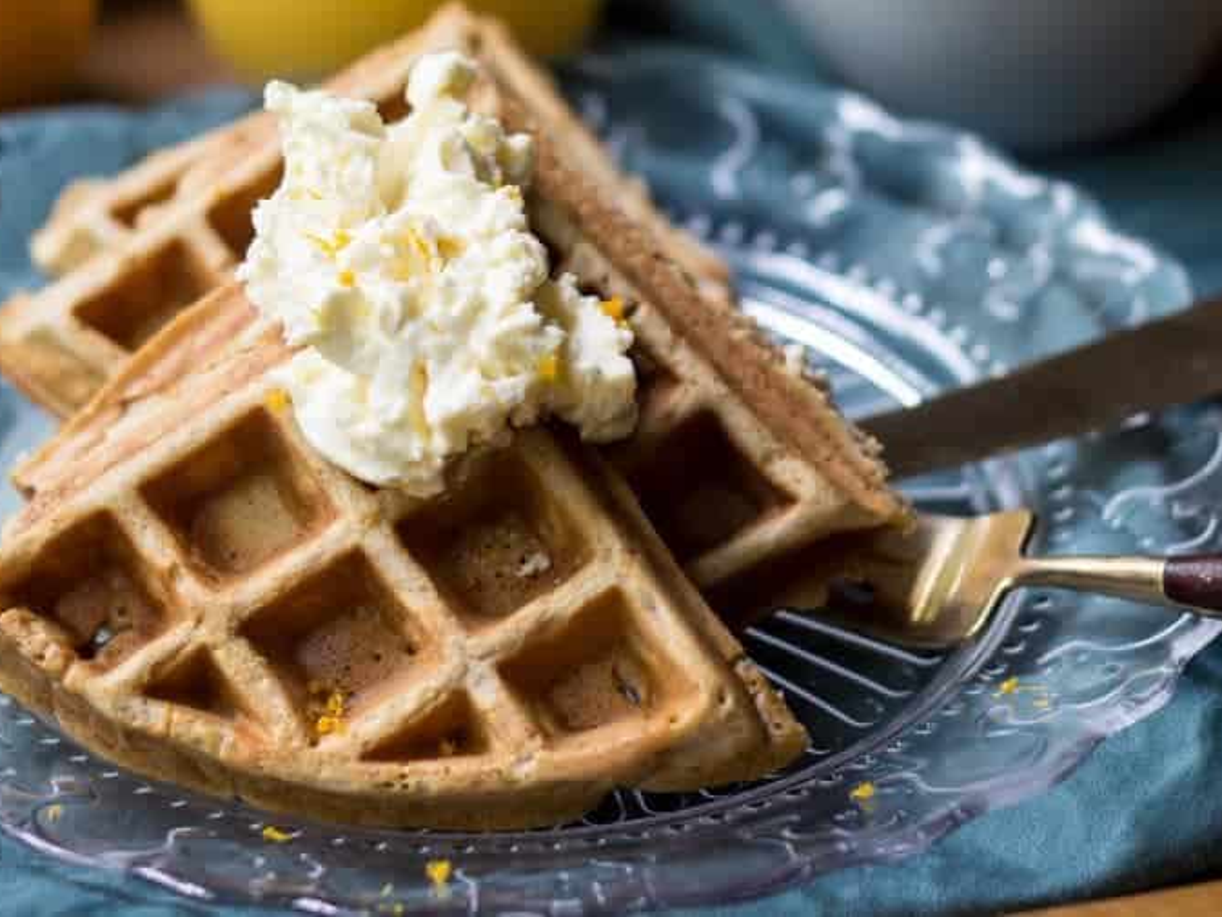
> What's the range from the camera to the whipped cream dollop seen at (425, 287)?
44.9 centimeters
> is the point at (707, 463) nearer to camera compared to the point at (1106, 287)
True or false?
true
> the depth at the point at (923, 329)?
55.4 centimeters
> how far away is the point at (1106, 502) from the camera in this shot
50.6 centimeters
